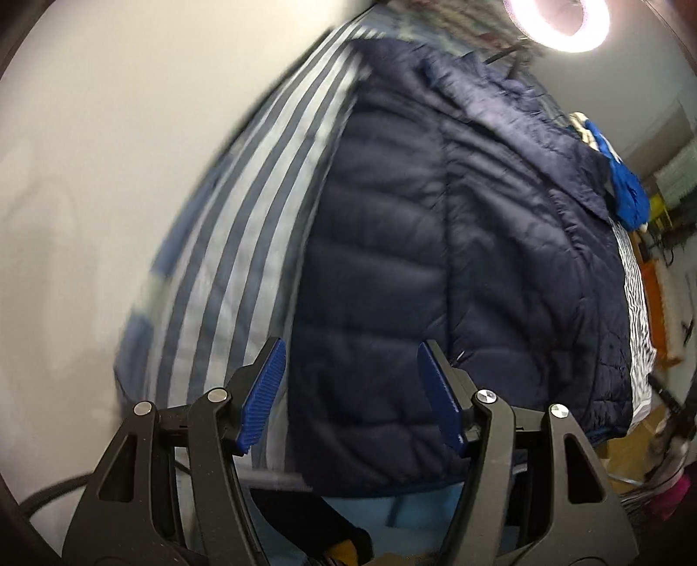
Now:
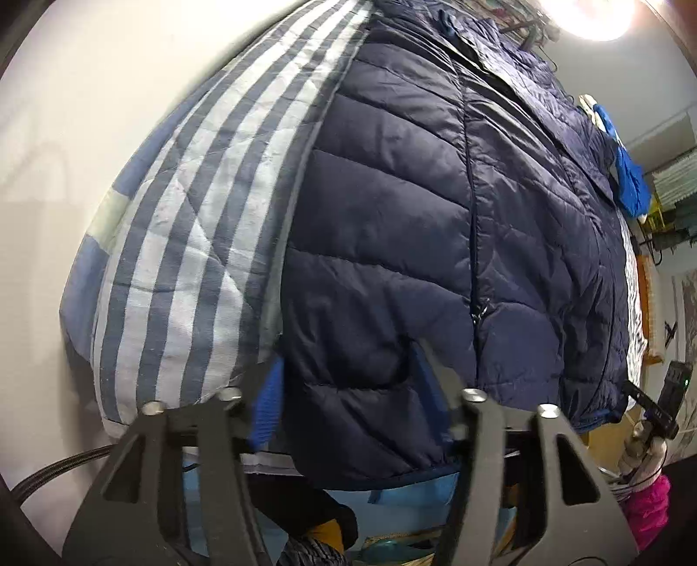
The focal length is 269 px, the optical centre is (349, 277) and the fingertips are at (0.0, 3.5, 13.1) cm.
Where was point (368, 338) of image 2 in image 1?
[358, 389]
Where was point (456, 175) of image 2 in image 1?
[434, 242]
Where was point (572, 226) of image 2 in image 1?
[550, 269]
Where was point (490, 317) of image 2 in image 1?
[465, 363]
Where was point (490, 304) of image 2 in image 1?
[465, 352]
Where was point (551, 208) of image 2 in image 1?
[526, 257]
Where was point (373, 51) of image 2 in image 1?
[359, 124]
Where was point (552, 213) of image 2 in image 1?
[527, 261]
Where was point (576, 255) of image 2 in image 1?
[555, 295]
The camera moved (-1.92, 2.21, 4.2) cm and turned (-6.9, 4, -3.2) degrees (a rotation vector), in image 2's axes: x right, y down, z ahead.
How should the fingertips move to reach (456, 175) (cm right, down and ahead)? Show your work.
Same point in image 1: (434, 242)
Lens distortion: too large to triangulate
Estimated depth ≈ 15.7 cm
Right of the camera ≈ 7.0 cm
Down from the camera ≈ -6.6 cm
Offset = (right, down, depth) - fingertips = (7.0, -6.6, 15.7) - (0.0, 3.5, 13.1) = (7.0, -10.1, 2.6) cm
Between the fingers? no
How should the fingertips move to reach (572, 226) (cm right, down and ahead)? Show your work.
Same point in image 1: (550, 269)
Lens distortion: too large to triangulate
Estimated depth ≈ 19.1 cm
Right of the camera ≈ 21.8 cm
Down from the camera ≈ -5.0 cm
Offset = (right, down, depth) - fingertips = (21.8, -5.0, 19.1) - (0.0, 3.5, 13.1) = (21.8, -8.5, 6.0) cm
Between the fingers? no
